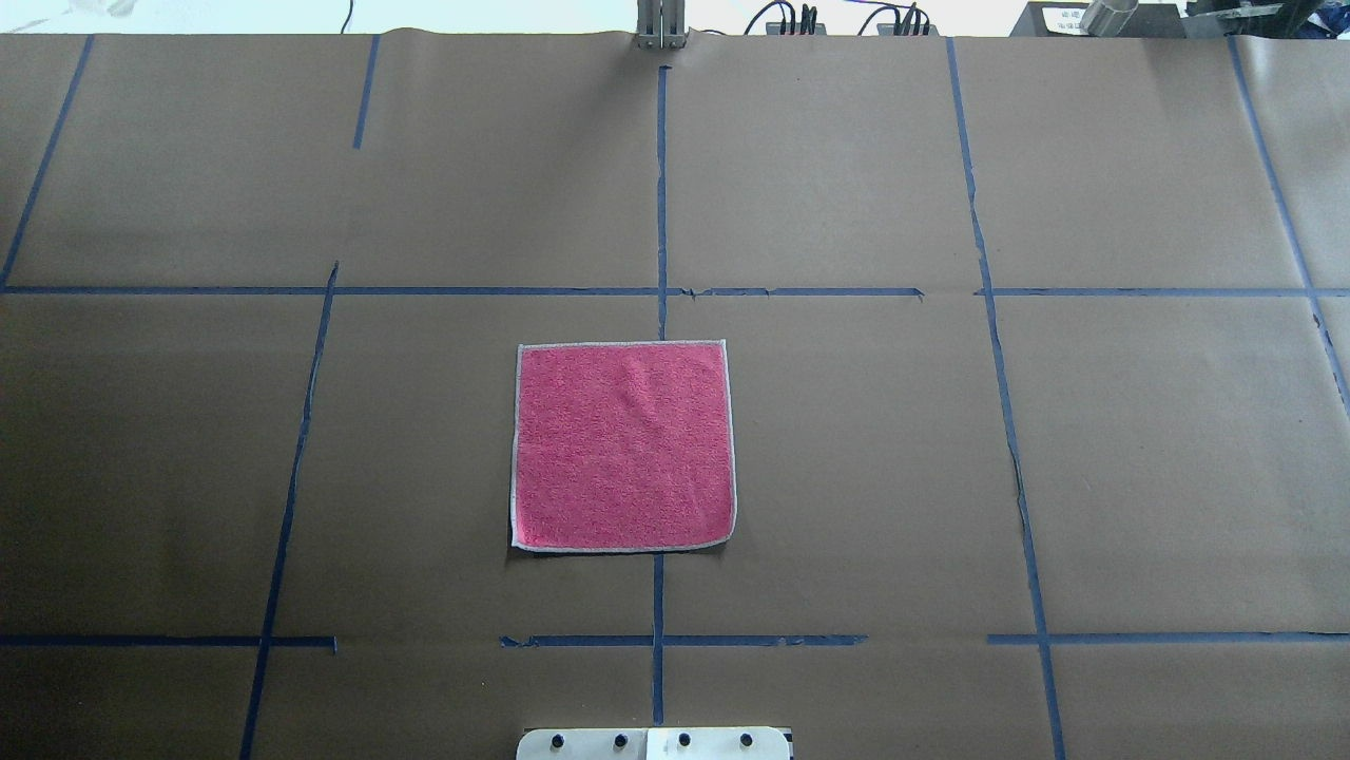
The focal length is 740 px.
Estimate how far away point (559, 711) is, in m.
0.731
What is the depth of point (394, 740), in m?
0.718
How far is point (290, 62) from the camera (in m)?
1.021
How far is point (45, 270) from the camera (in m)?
0.894
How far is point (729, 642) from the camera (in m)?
0.757
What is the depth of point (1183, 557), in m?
0.789
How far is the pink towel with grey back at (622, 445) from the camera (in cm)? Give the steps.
Real size ≈ 24.7 cm
Edges: (512, 448), (733, 442)
Size in the image = √((733 − 512)² + (448 − 442)²) = 221 px
Depth = focal length × real size ÷ size in the image = 740 × 24.7 ÷ 221 = 82.7 cm
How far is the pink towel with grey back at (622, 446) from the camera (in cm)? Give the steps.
Real size ≈ 23.9 cm
Edges: (619, 342), (624, 550)
Size in the image = √((624 − 619)² + (550 − 342)²) = 208 px
Depth = focal length × real size ÷ size in the image = 740 × 23.9 ÷ 208 = 85.0 cm
